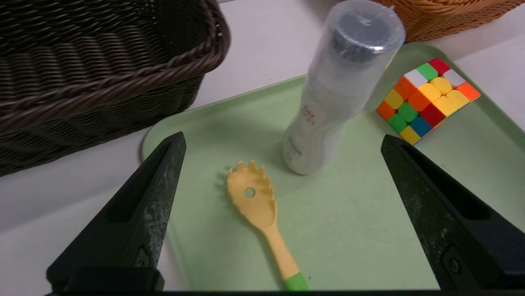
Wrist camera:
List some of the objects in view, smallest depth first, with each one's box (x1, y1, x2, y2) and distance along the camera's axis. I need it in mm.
- clear plastic bottle: [283, 0, 405, 174], 122 mm
- yellow pasta spoon: [227, 160, 308, 290], 232 mm
- green tray: [143, 43, 525, 290], 235 mm
- rubik's cube: [377, 58, 480, 145], 245 mm
- dark brown wicker basket: [0, 0, 230, 175], 266 mm

